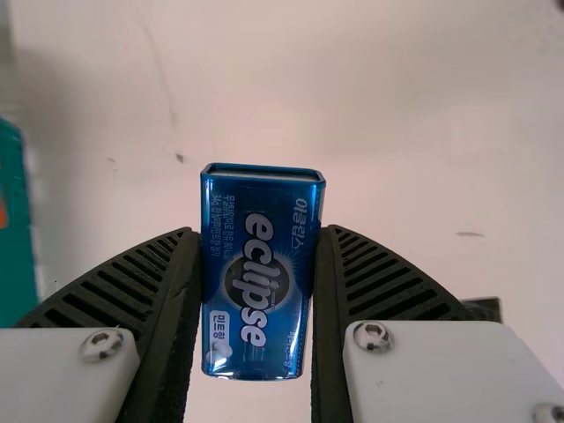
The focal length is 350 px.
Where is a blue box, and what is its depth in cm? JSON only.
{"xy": [257, 198], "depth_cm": 10.9}
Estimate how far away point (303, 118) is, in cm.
28.9
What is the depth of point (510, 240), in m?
0.29
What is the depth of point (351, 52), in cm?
29.3
